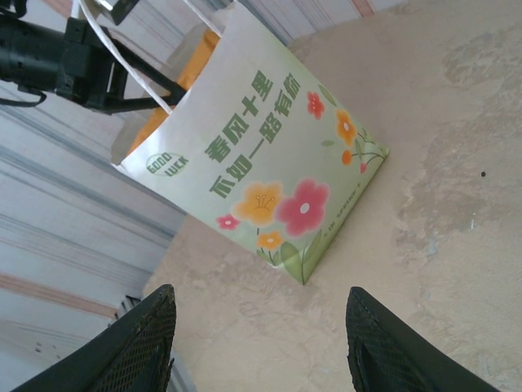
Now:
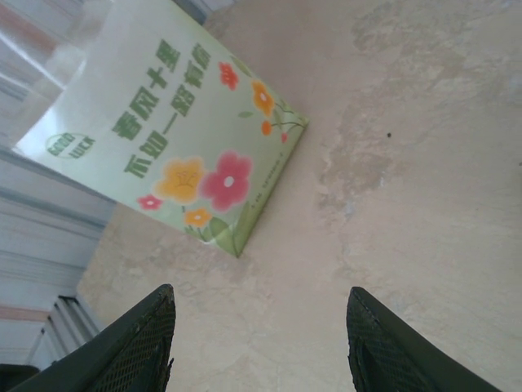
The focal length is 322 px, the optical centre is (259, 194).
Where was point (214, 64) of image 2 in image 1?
[302, 93]
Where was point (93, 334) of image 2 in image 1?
hidden
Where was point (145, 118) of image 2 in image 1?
[235, 142]
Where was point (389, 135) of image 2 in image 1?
[483, 174]
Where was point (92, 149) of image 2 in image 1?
[185, 169]
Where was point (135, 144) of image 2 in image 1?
[223, 166]
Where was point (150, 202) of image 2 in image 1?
[228, 222]
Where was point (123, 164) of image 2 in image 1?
[209, 184]
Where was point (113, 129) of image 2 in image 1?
[206, 151]
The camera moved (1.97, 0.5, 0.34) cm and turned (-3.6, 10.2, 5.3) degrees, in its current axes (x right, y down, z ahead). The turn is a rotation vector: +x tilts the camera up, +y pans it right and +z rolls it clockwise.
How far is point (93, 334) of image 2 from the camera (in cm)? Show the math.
Same point in image 1: hidden, so can't triangulate
Depth ≈ 57.7 cm
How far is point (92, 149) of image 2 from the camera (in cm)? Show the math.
Same point in image 1: (185, 169)
Lens distortion: small
Without the rotation = (185, 169) rotated by (3.6, -10.2, -5.3) degrees = (118, 157)
Parallax in x = 118 − 92 = 26 px
Pixels from centre = 118 − 259 = -141 px
Depth = (focal length × move right − pixels from centre × move ahead) / parallax = (322 × 1.97 − (-141) × 0.34) / 26 = (634.34 − (-47.94)) / 26 = 682.28 / 26 = 26.2 cm
